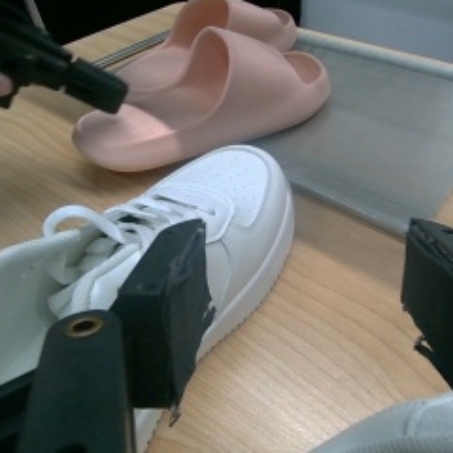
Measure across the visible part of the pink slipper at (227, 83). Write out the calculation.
Real size: about 22.8 cm
Endpoints: (76, 128), (313, 58)
Size in pixels = sqrt((313 - 76)^2 + (128 - 58)^2) = 247 px
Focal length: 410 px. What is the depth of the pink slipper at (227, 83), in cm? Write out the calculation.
Distance = focal length * real size / size in pixels = 410 * 22.8 / 247 = 37.8 cm
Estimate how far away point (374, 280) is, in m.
0.271
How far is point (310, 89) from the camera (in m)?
0.402
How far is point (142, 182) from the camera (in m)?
0.356
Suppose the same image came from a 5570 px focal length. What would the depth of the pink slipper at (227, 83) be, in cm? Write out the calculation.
Distance = focal length * real size / size in pixels = 5570 * 22.8 / 247 = 514.2 cm
